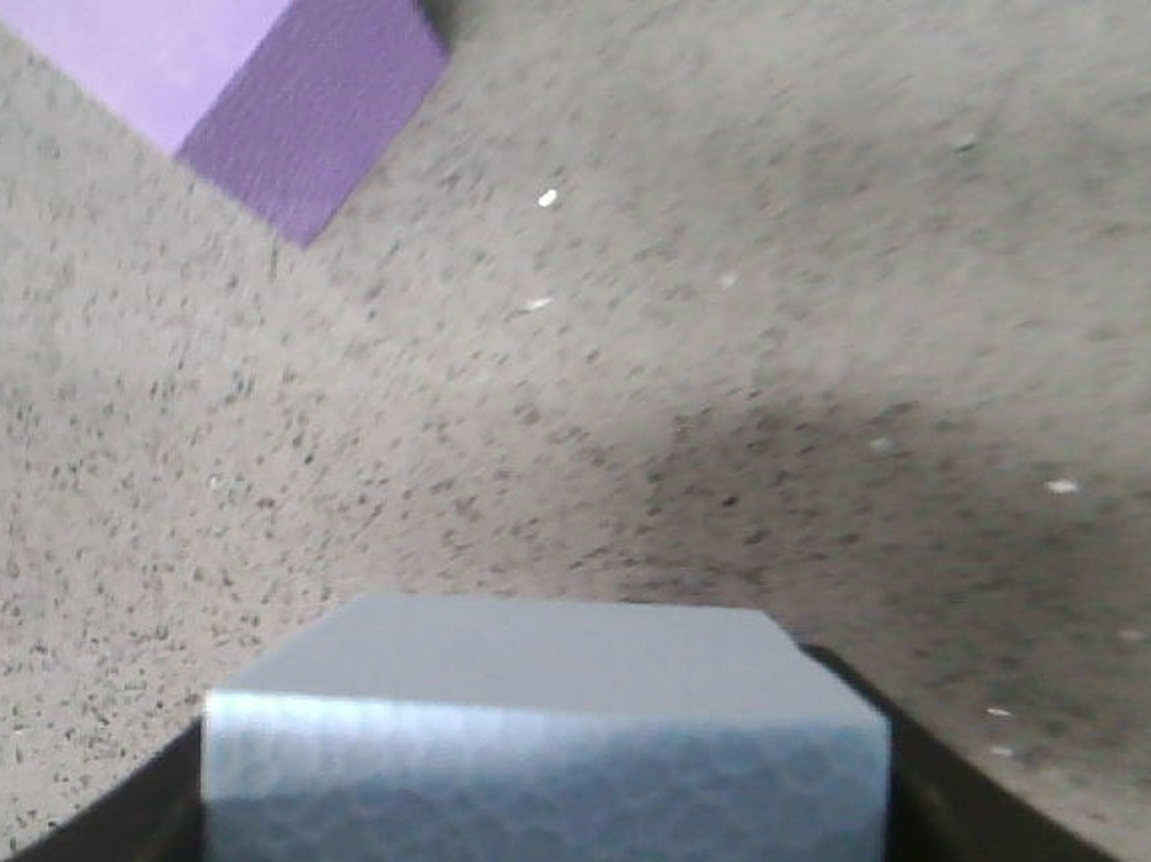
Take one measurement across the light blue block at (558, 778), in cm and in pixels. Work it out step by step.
Actual size: about 5.8 cm
Endpoints: (203, 778), (887, 778)
Apparent size = 887 - 203 = 684 px
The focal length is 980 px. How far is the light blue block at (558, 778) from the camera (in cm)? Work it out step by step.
Distance from the camera = focal length * actual size / apparent size = 980 * 5.8 / 684 = 8.3 cm
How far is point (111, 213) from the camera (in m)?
0.256
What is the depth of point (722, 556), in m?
0.220
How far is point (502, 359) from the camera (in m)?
0.234
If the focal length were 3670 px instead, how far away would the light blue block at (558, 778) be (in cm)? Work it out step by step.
Distance from the camera = focal length * actual size / apparent size = 3670 * 5.8 / 684 = 31.1 cm
